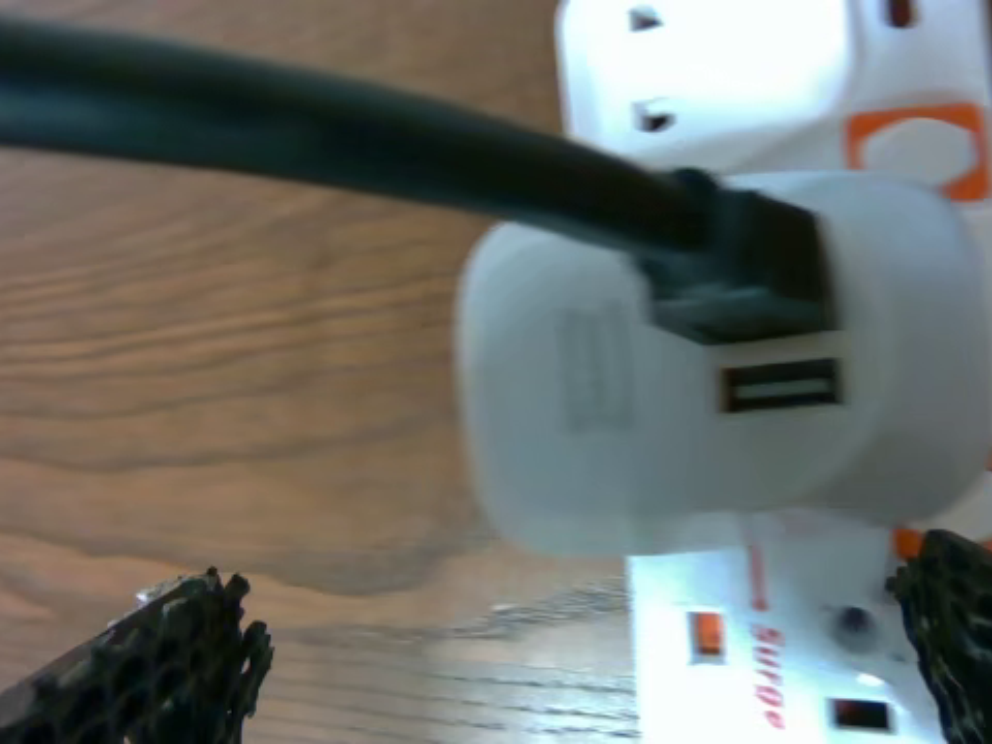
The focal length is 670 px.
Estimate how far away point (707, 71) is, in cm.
10.9
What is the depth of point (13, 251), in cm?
23.0
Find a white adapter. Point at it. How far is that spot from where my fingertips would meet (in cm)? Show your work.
Where the fingertips would meet: at (546, 615), depth ≈ 9.5 cm
White adapter: at (643, 430), depth ≈ 8.1 cm
Ahead = object depth − fingertip depth = 8.1 − 9.5 = -1.4 cm
Right of the fingertips ≈ 1.2 cm
Down from the fingertips ≈ -2.7 cm
Distance = √(ahead² + right² + down²) = √((-1.4)² + 1.2² + (-2.7)²) = 3.3 cm
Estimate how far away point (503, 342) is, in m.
0.091
